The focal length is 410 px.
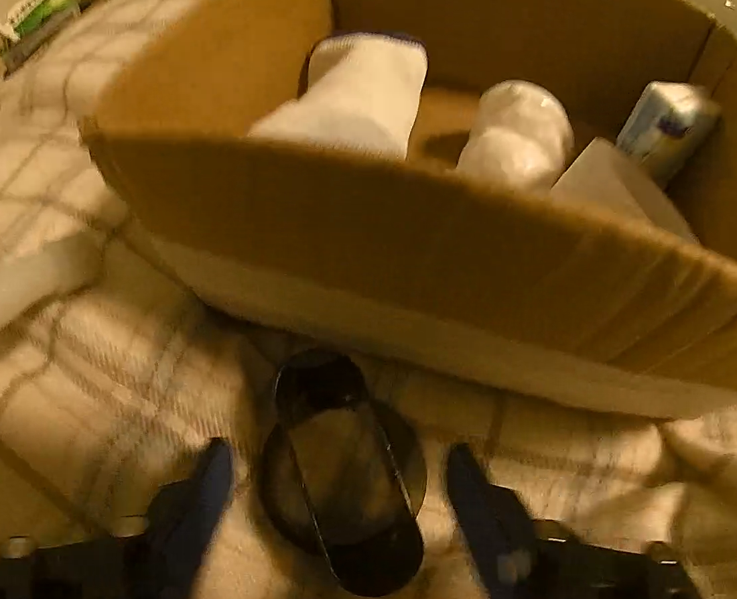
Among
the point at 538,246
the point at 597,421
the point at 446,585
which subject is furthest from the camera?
the point at 597,421

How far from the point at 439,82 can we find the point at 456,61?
0.064 feet

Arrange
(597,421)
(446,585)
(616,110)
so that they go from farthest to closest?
(616,110) → (597,421) → (446,585)

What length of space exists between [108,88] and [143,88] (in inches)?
0.52

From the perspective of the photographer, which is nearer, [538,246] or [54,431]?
[538,246]

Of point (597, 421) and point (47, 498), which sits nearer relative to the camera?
point (47, 498)

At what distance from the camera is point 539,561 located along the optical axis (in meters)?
0.066

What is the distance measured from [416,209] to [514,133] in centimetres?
12.0

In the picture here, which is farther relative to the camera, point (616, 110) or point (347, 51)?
point (616, 110)

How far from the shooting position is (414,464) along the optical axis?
13.6 cm

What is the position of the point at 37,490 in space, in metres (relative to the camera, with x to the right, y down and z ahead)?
(-0.104, 0.058, 0.088)

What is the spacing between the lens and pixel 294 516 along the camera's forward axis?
122 millimetres

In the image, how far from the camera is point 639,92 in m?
0.181

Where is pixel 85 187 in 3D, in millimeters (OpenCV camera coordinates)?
(-123, -53, 147)

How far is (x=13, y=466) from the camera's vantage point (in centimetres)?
8.8

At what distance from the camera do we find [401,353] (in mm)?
127

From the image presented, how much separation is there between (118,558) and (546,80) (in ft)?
0.907

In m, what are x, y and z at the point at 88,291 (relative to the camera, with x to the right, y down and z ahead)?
(-0.102, -0.005, 0.126)

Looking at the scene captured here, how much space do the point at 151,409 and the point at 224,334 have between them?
40 millimetres

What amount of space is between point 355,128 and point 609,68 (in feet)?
0.545

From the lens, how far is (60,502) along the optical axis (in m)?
0.090

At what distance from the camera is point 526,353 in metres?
0.101

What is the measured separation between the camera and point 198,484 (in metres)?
0.086
